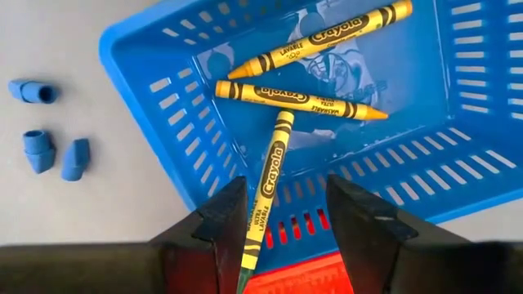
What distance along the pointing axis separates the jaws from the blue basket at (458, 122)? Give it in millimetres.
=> About 46 mm.
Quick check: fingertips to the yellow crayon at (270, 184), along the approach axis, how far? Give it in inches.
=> That'd be 0.6 in.
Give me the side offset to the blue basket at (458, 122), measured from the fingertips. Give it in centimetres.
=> Maybe 9.9 cm right.
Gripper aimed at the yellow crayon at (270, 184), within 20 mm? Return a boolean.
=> true
